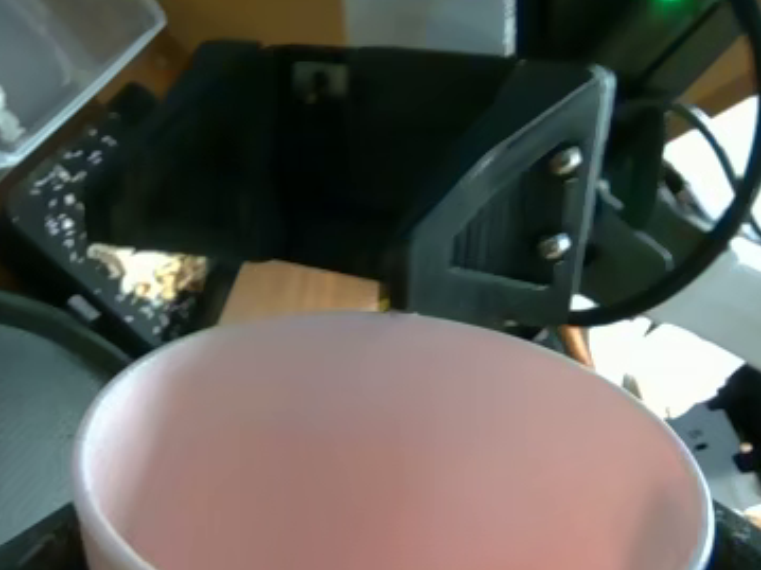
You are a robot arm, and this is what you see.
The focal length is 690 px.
Work out how far the pink cup is from the camera's viewpoint. A rough figure will do.
5 inches.
